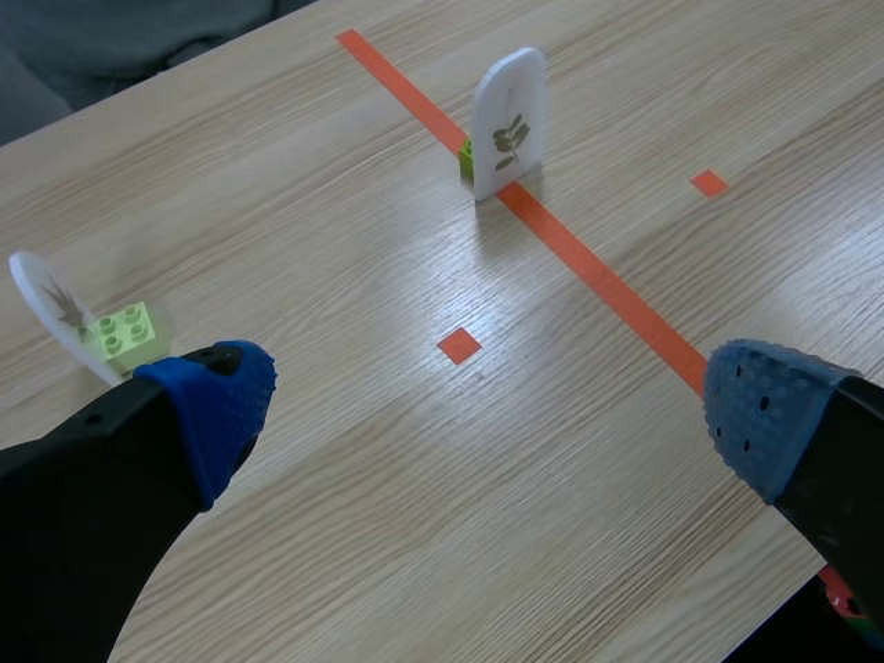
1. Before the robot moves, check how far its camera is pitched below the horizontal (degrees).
63°
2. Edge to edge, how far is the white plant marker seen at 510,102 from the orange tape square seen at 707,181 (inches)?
4.1 in
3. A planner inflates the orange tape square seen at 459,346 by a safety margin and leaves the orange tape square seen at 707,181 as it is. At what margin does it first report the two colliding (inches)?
7.5 in
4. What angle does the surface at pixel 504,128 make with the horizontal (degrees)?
87°
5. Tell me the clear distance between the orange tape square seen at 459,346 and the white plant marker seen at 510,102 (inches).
3.9 in
